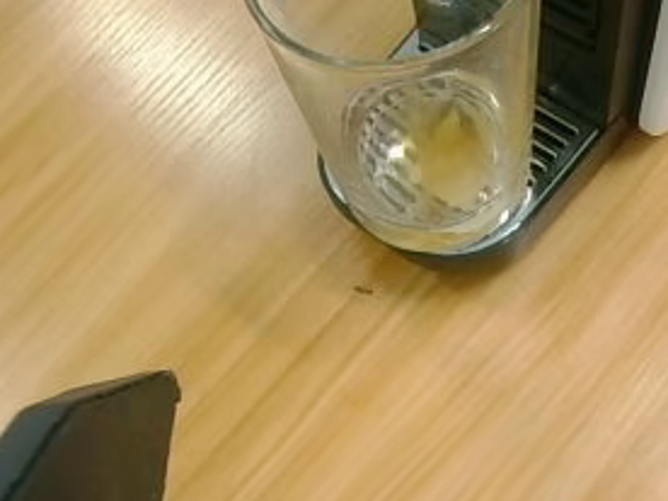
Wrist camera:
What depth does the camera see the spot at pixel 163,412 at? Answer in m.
About 0.116 m
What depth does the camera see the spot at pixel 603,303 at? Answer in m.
About 0.245 m
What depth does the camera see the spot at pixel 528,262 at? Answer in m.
About 0.260 m
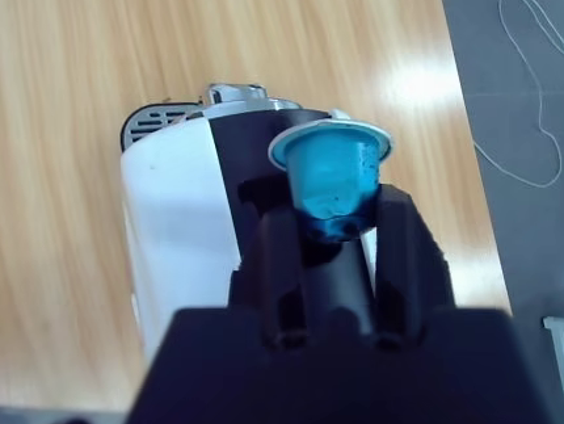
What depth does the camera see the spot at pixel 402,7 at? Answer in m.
About 0.470 m
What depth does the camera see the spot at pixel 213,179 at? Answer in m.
About 0.136 m
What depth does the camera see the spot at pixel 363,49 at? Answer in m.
About 0.439 m
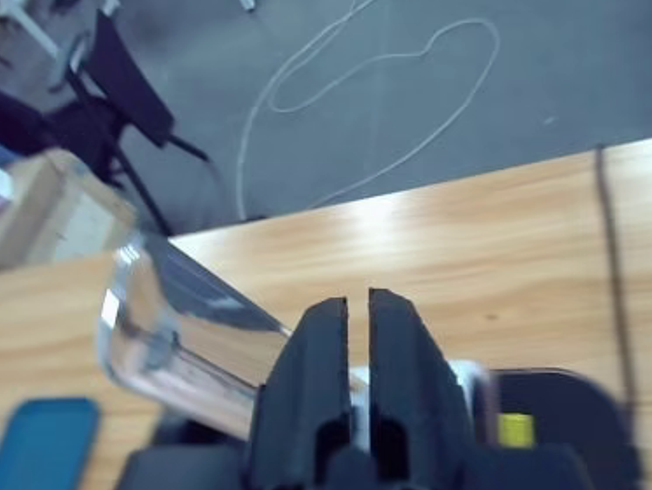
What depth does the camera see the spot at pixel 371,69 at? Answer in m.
About 2.243 m
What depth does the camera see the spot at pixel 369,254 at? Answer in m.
About 0.602 m
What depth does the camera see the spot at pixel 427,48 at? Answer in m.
About 2.158 m
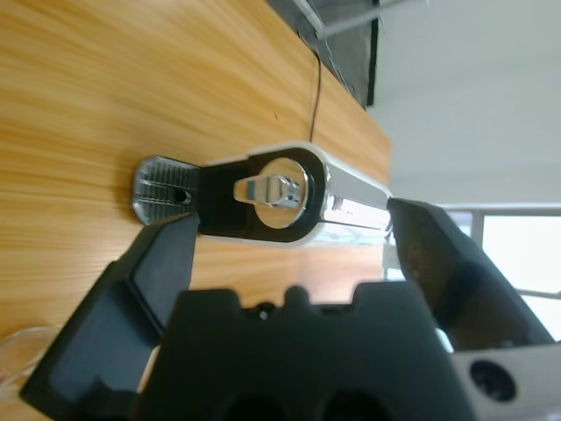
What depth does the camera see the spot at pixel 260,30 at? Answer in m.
About 0.443 m
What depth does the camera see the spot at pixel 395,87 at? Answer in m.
About 2.436 m
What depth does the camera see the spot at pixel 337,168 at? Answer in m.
About 0.233 m
